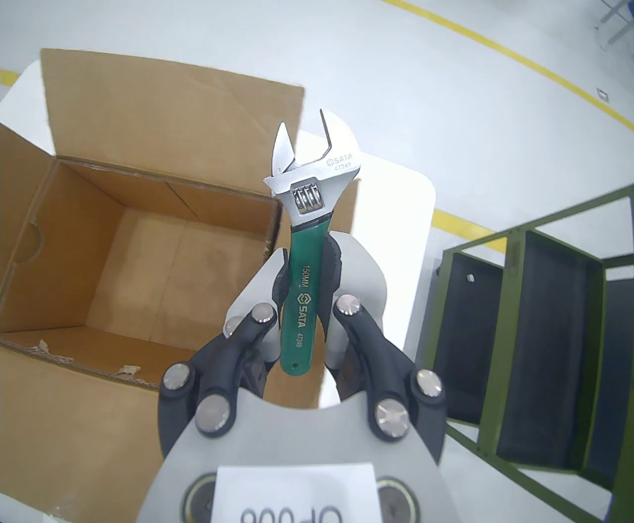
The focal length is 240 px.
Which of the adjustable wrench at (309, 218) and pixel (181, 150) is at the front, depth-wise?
the adjustable wrench at (309, 218)
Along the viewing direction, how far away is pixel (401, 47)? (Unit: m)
1.411m
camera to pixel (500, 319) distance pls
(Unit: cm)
66.0cm
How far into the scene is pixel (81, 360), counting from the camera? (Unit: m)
0.256m
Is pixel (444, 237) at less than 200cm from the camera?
yes
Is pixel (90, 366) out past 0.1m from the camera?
yes
